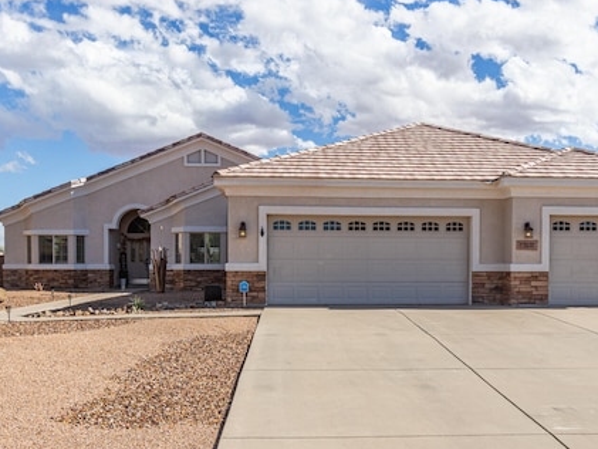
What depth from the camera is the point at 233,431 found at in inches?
205

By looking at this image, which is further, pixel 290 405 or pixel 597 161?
pixel 597 161

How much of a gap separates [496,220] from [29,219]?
18665mm

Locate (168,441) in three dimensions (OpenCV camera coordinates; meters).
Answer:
(-1.14, 1.90, 5.09)

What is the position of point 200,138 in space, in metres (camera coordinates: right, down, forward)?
(-3.98, -3.51, 24.40)

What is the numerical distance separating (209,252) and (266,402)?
51.9 ft

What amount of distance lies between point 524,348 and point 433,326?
101 inches

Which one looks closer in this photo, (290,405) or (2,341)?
(290,405)

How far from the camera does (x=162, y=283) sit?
68.3ft

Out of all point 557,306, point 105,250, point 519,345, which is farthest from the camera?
point 105,250

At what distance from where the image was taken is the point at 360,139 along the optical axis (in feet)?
56.8

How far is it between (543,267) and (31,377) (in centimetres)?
1185

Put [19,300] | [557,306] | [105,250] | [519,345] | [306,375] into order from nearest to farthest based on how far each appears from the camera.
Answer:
[306,375]
[519,345]
[557,306]
[19,300]
[105,250]

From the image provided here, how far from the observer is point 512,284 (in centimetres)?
1434

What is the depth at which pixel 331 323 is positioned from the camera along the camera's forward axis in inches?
461

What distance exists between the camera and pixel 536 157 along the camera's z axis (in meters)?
16.2

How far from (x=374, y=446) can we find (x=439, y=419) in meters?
0.96

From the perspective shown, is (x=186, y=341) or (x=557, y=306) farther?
(x=557, y=306)

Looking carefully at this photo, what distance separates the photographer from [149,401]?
20.7 ft

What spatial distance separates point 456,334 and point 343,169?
20.5 feet

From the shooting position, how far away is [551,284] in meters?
14.5

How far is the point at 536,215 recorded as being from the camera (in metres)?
14.3

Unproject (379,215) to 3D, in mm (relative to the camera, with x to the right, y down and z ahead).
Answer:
(2097, -237, 14800)
